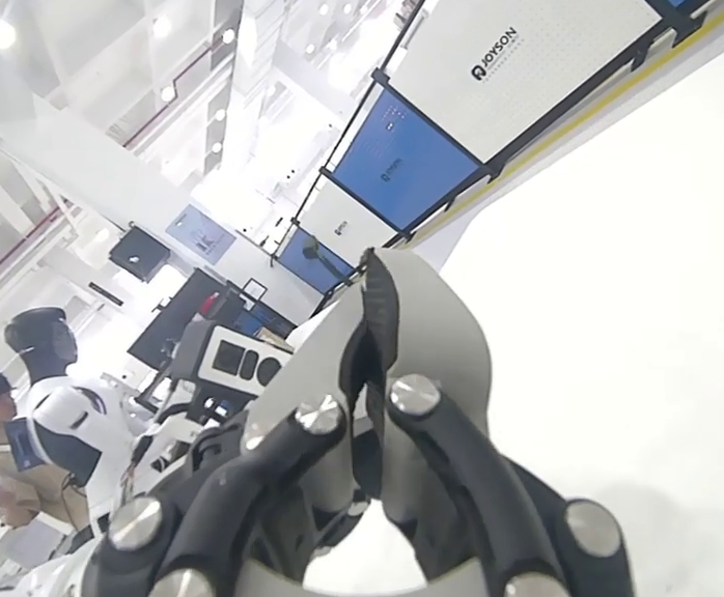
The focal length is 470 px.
So how far is the spot at (714, 310) from the spot at (465, 29), in meters?
2.29
What's the distance to the spot at (106, 327) from the camera position, in meters?
4.79
What's the 3D distance the spot at (106, 327) to the spot at (601, 49), in meters?
4.78
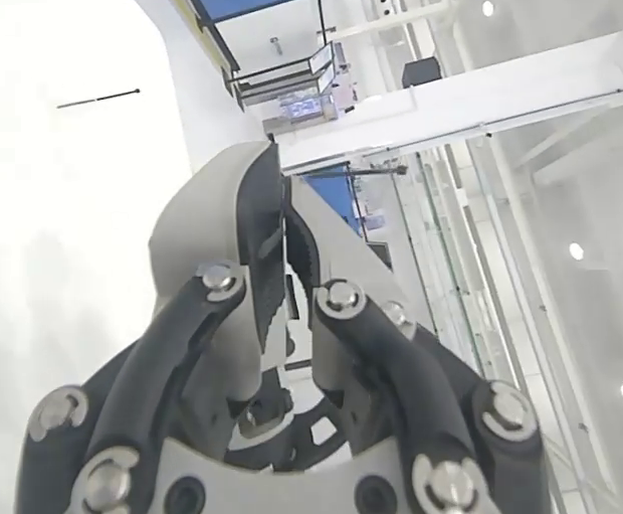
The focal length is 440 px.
So how far is the spot at (169, 12) from the spot at (324, 253), in meters?
2.46
What's the distance to the spot at (362, 124) from the camera position, in meters?
3.24
What's the 3D distance the spot at (264, 442) to the spot at (403, 103), in meters?
3.17
